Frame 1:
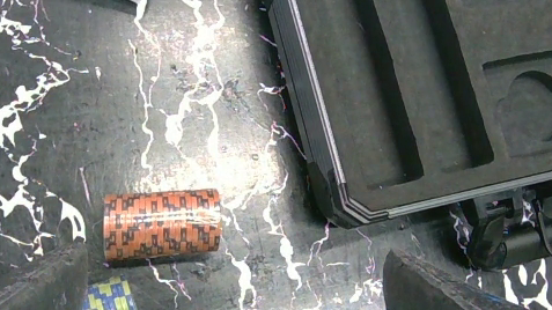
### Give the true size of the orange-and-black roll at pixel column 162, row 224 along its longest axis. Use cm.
6.8 centimetres

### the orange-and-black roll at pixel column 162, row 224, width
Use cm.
4.0 centimetres

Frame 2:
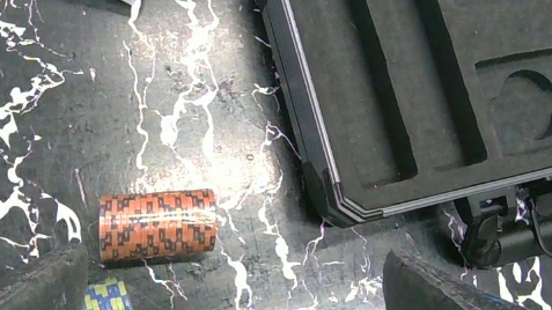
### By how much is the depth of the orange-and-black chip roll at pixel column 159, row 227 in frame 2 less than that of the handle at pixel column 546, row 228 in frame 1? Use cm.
6.2 centimetres

